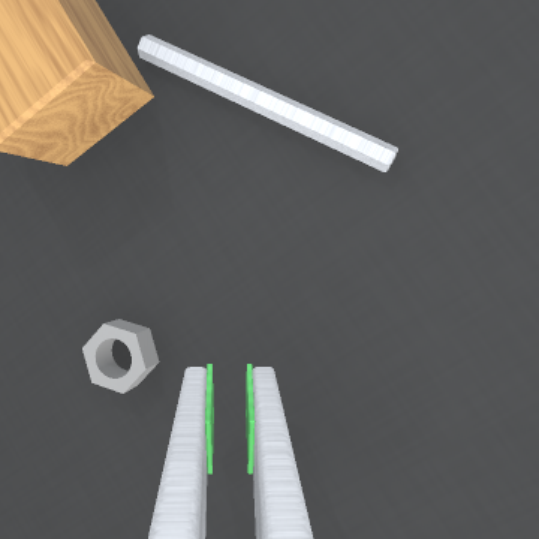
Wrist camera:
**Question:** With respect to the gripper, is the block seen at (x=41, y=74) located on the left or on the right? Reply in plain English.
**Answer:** Left, that's it.

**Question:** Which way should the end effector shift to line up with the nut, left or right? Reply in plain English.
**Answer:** For the nut, it's left.

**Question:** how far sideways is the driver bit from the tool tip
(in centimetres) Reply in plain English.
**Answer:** 0.9 centimetres to the right.

